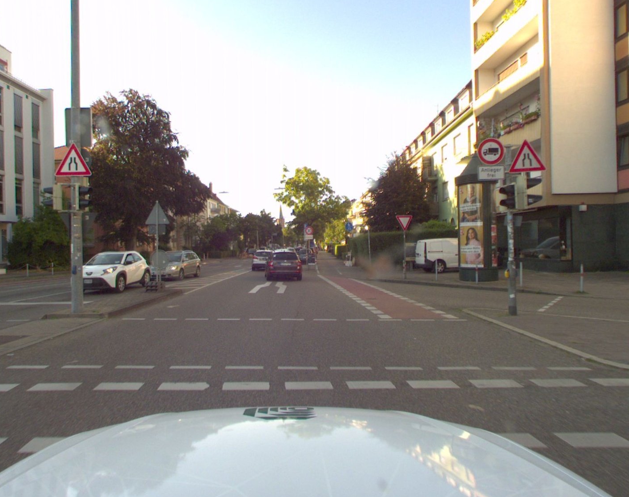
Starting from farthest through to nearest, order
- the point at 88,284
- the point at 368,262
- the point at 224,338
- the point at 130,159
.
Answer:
the point at 130,159
the point at 368,262
the point at 88,284
the point at 224,338

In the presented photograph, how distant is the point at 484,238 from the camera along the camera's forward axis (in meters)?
18.5

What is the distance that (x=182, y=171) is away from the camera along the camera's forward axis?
41161 millimetres

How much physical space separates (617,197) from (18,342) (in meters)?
23.2

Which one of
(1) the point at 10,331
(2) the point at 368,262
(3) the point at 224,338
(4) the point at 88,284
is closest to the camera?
(3) the point at 224,338

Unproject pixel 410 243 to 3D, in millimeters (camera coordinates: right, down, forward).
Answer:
(5715, -330, 27215)

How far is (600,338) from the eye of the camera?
25.2 feet

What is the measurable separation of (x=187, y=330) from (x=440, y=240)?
59.7 ft

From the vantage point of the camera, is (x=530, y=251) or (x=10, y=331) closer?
(x=10, y=331)

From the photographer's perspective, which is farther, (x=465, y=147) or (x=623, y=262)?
(x=465, y=147)

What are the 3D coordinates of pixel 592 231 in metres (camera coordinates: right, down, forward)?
(12.25, -0.77, 20.54)

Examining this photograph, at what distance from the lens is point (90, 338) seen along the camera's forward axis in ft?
23.3

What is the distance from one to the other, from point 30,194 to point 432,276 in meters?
35.1

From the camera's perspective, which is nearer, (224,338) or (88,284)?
(224,338)

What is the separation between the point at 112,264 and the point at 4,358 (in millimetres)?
10051

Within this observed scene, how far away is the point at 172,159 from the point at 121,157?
15.2 ft

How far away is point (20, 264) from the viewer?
32447 millimetres

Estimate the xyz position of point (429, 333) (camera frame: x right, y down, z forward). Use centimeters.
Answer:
(203, 151, 805)

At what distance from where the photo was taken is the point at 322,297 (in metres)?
13.9

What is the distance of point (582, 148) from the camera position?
66.5 feet

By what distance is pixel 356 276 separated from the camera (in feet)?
82.5

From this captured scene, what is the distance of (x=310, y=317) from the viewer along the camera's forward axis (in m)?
9.86

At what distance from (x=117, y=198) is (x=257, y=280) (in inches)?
866
